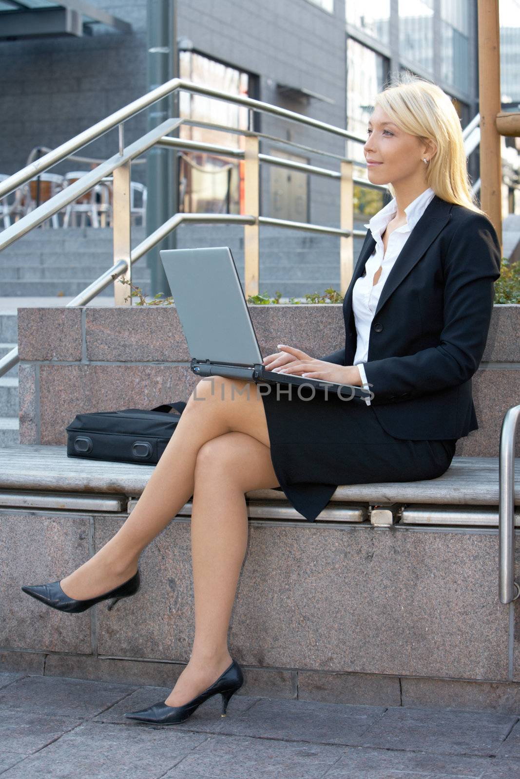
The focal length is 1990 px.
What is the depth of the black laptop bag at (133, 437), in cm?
657.4
